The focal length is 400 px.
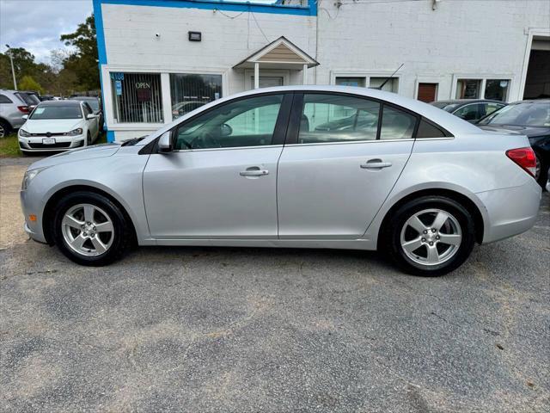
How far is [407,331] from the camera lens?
8.93ft

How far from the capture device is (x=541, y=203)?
6137mm

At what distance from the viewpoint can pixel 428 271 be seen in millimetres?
3488

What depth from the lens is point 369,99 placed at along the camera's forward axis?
346 centimetres

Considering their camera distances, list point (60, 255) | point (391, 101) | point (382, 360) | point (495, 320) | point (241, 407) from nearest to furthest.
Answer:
1. point (241, 407)
2. point (382, 360)
3. point (495, 320)
4. point (391, 101)
5. point (60, 255)

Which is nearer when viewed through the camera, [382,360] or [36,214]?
[382,360]

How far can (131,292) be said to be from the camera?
328 cm

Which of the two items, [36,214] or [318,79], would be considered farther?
[318,79]

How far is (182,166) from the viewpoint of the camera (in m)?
3.44

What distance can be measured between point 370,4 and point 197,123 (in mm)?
10348

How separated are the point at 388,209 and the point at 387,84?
1027 cm

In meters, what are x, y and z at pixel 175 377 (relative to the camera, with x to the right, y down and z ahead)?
(-0.56, 0.97, 2.28)

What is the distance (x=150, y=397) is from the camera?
2123mm

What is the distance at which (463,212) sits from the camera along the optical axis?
333 centimetres

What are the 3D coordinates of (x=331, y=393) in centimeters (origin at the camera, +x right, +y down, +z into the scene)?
(30, 100, 215)

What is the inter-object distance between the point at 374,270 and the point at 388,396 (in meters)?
1.62

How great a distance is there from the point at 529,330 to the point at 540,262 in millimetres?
1458

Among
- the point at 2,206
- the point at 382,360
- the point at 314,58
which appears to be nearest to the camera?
the point at 382,360

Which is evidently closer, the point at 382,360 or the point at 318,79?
the point at 382,360

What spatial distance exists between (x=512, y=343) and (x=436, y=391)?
80 cm

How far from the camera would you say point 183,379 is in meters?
2.26

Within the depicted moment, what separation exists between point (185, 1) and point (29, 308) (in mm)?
9738

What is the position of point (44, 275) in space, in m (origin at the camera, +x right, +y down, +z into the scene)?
(-2.06, 0.62, 3.59)
